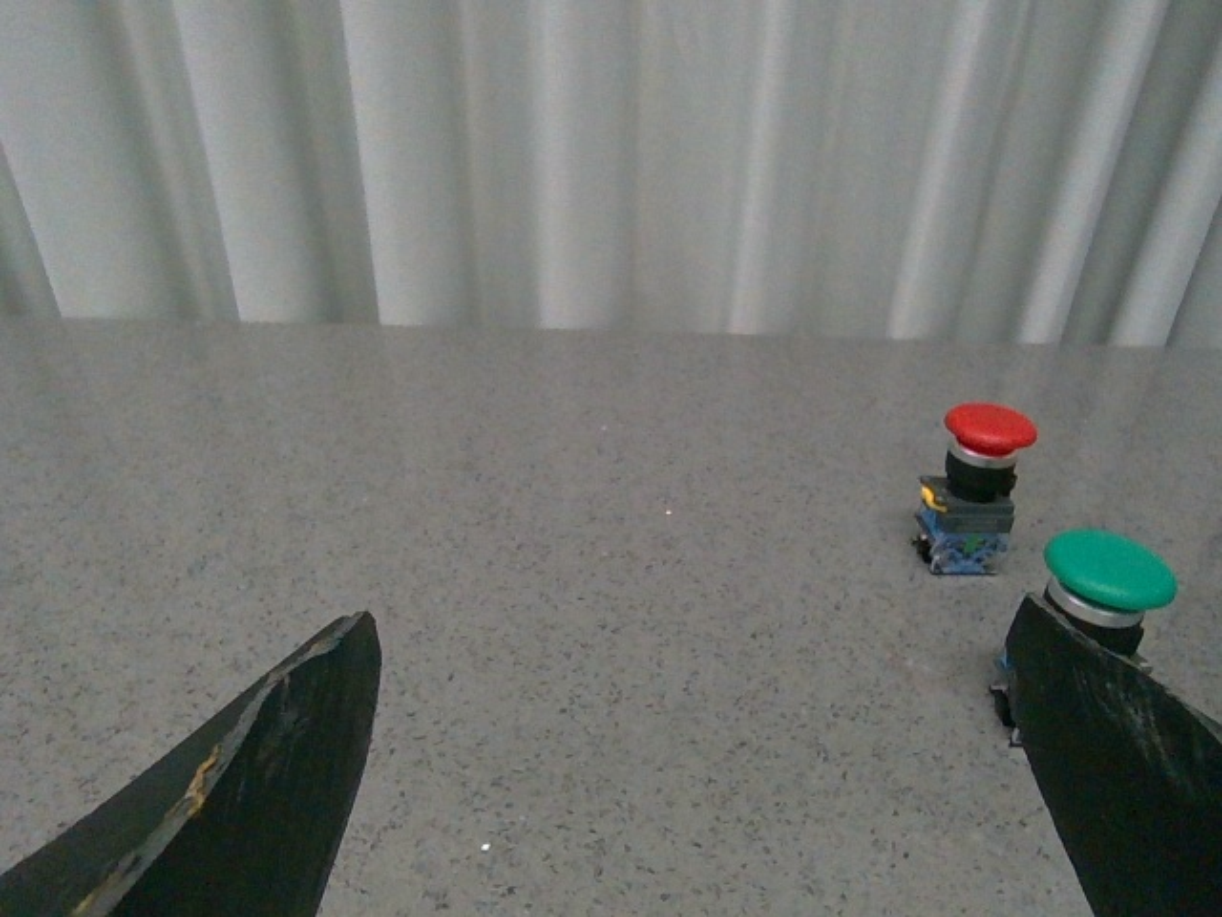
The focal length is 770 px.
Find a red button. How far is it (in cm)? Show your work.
Position in the image: (986, 428)
Edges: (949, 429), (1035, 429)
Apparent size = 1035 - 949 = 86 px
Actual size ≈ 3.6 cm
Distance from the camera = focal length * actual size / apparent size = 770 * 3.6 / 86 = 32.2 cm
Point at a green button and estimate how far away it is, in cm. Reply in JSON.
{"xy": [1104, 568], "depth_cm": 24.7}
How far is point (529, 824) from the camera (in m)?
0.25
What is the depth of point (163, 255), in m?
0.68
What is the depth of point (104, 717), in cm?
28.2
